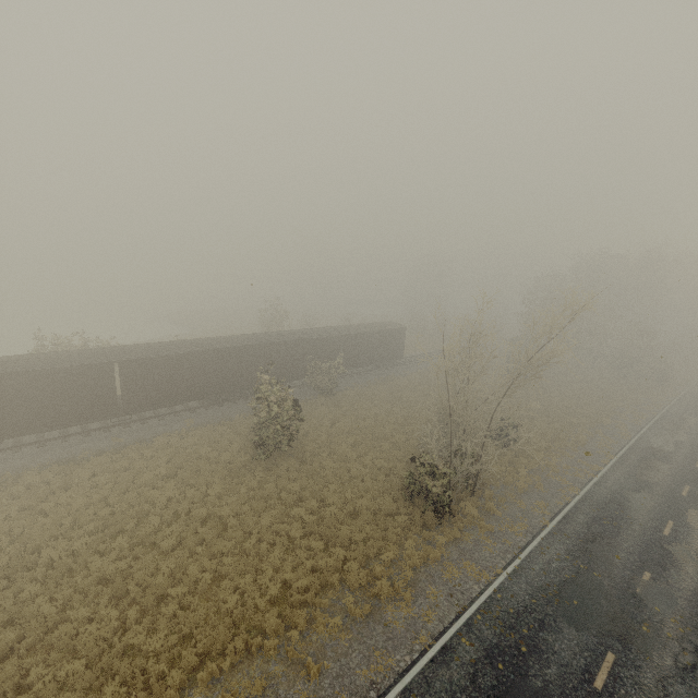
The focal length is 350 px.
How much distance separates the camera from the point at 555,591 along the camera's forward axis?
13320mm

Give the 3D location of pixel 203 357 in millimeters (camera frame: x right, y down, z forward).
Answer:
(-10156, 571, 24344)

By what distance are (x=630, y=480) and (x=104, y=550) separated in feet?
91.6

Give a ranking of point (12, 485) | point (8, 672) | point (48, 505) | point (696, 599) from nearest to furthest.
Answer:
1. point (8, 672)
2. point (696, 599)
3. point (48, 505)
4. point (12, 485)

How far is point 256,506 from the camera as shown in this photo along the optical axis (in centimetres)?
1691

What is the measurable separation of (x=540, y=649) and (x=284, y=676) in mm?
8123

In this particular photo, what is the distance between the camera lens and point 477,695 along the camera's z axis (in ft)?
32.6

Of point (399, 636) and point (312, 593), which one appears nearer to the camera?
point (399, 636)

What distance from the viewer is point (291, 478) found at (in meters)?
19.5

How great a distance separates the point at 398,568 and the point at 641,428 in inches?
1064

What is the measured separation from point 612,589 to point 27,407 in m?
28.6

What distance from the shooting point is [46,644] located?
10.8 meters

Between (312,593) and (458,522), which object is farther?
(458,522)

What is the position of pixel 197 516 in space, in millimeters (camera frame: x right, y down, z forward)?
(-6837, 7578, 15797)

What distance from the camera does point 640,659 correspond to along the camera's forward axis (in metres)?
11.1

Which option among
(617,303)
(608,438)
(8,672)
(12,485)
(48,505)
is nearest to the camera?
(8,672)

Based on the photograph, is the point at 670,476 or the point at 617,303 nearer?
the point at 670,476

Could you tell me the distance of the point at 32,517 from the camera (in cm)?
1518

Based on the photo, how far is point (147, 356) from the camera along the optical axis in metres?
22.0

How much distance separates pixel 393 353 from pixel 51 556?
3040cm
